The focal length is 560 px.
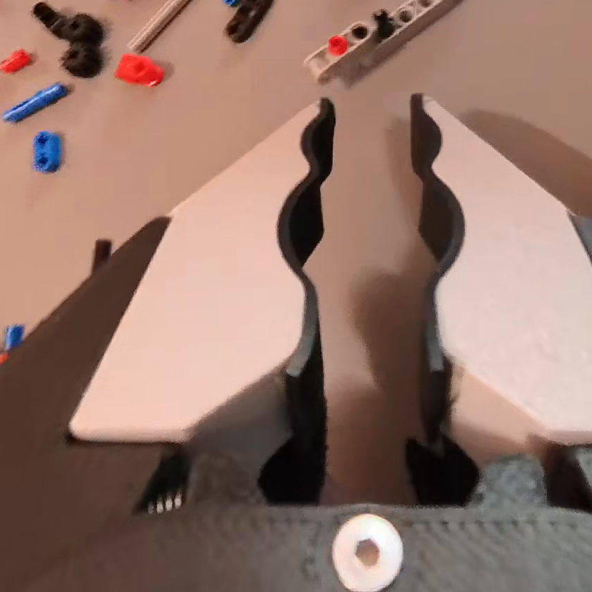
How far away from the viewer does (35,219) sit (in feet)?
0.68

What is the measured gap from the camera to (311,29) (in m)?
0.18

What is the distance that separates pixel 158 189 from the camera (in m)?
0.19

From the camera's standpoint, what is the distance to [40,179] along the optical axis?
0.21m

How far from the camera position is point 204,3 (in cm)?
19.4

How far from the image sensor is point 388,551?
57 millimetres

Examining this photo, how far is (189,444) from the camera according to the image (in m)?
0.07

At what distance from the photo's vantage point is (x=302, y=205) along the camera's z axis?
9.9 cm

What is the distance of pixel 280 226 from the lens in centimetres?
9.3
